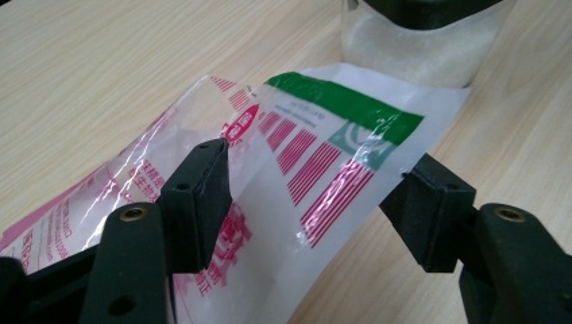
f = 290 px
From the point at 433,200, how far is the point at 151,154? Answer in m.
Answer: 0.115 meters
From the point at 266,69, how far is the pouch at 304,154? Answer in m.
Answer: 0.148 meters
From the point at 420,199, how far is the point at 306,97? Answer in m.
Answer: 0.056 meters
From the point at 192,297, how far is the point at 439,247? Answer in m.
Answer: 0.080 meters
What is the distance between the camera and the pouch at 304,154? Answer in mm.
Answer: Approximately 108 millimeters.
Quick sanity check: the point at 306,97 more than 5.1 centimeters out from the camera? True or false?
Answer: True
